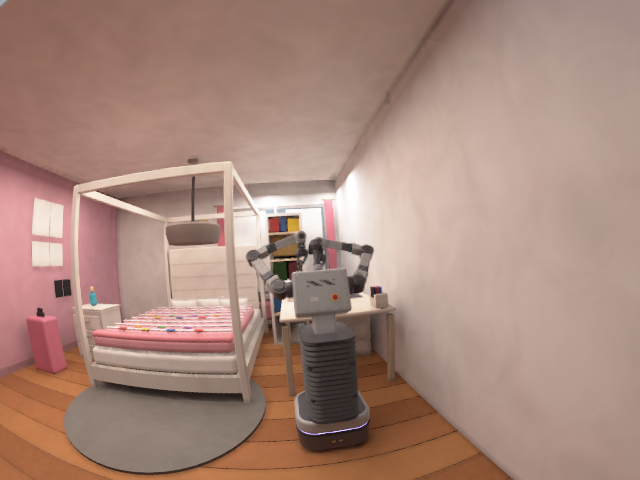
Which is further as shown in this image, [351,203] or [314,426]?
[351,203]

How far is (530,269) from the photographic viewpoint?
895mm

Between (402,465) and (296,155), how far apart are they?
12.083ft

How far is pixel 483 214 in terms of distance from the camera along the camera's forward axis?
120.4 centimetres

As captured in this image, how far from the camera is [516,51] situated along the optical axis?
0.738m

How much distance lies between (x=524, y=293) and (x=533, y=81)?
35.94 inches

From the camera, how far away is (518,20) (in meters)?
0.648

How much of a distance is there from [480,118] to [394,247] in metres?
1.513

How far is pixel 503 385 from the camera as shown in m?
0.989

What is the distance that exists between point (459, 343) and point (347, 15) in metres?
2.153

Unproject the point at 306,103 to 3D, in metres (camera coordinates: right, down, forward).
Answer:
(-0.129, -1.301, 2.325)

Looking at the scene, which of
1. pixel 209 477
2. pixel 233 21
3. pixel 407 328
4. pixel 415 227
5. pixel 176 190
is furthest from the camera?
pixel 176 190

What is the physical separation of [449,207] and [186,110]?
239.3cm

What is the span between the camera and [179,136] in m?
2.609

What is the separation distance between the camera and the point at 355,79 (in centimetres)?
196.5

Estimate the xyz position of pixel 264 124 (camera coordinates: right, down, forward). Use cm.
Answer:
(-59.9, -124.7, 266.8)

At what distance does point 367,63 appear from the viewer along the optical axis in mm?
1746

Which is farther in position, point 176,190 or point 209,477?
point 176,190

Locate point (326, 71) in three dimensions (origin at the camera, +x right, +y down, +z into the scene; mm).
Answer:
(52, -1342, 1843)

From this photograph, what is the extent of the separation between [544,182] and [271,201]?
4.527 metres

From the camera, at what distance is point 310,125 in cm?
279.6

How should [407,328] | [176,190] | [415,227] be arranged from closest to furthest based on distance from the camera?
[415,227]
[407,328]
[176,190]

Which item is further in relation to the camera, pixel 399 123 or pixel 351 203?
pixel 351 203
